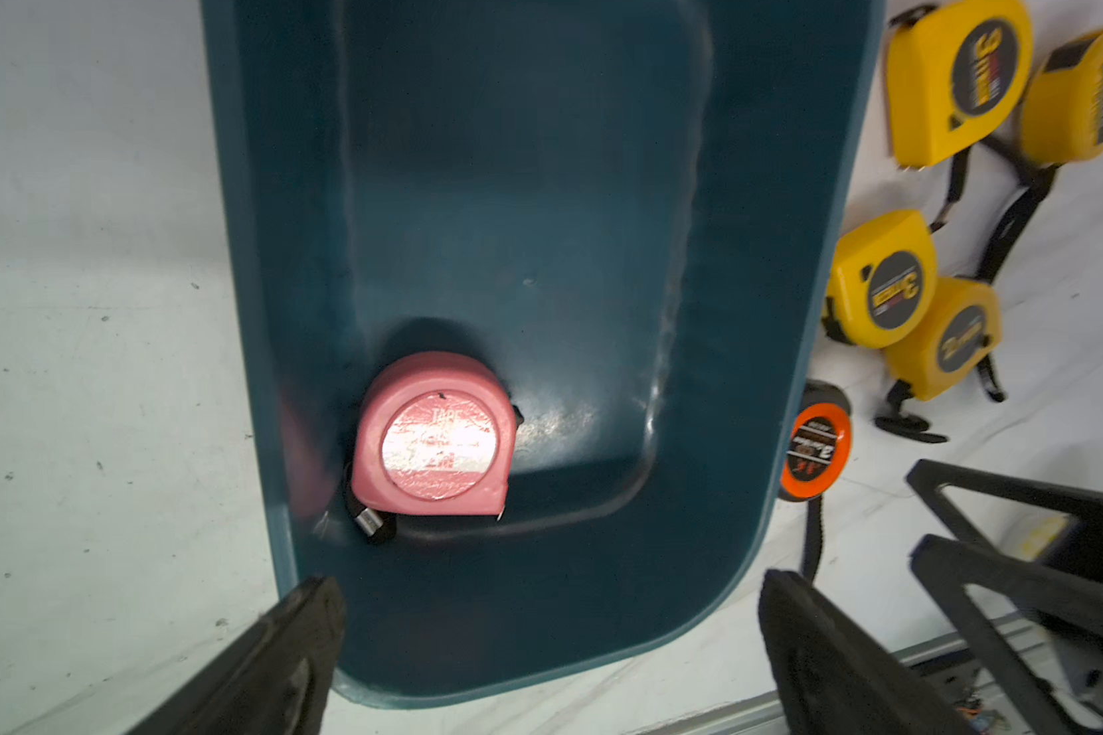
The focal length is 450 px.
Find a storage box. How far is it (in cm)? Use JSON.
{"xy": [797, 214], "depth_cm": 14.6}
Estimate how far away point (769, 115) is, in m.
0.15
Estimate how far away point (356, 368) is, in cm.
16.8
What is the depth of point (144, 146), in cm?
13.2
